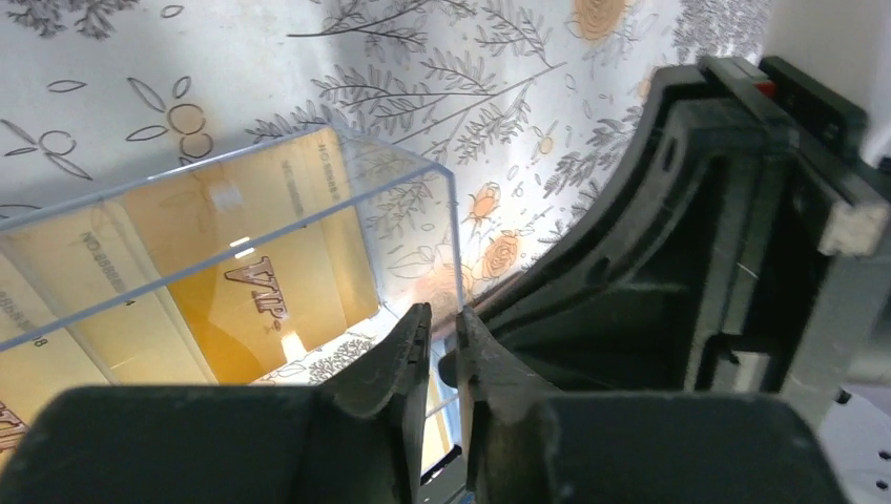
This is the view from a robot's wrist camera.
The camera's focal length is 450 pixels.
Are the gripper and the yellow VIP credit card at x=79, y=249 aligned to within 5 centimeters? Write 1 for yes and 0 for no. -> 0
